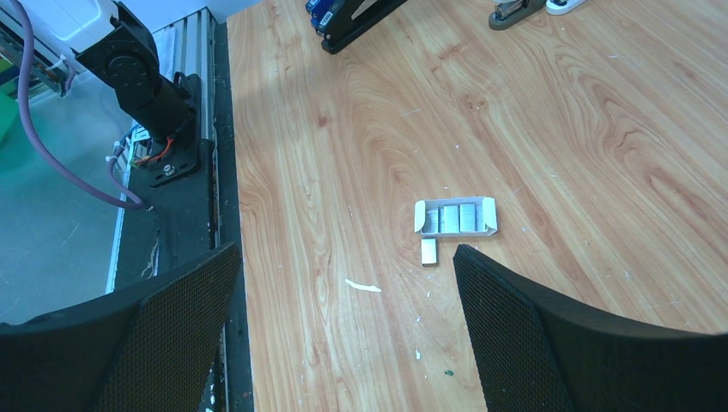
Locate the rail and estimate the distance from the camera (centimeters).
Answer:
[205,73], 56.5 centimeters

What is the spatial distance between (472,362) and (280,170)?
27.4 cm

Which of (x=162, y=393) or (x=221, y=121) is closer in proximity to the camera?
(x=162, y=393)

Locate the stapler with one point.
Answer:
[320, 9]

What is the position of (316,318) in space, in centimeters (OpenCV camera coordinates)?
(-3.7, 9.7, 31.3)

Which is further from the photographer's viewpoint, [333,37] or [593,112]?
[333,37]

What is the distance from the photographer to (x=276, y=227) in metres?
0.376

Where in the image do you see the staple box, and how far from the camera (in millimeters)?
[455, 217], 313 millimeters

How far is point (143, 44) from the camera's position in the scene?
395mm

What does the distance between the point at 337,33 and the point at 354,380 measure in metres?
0.419

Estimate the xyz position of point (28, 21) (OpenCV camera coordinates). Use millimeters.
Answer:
(-314, -172, 347)

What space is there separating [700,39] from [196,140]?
54.5 cm

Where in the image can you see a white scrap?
(362, 287)

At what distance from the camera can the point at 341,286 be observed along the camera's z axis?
1.053 ft

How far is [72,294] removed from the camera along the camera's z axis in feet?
1.346

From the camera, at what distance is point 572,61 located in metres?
0.368

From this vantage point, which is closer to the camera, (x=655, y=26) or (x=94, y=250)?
(x=655, y=26)

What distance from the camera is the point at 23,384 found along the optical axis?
0.056 metres

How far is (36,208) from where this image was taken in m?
0.519

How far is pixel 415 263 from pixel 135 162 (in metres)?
0.403

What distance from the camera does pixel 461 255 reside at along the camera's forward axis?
14.2cm
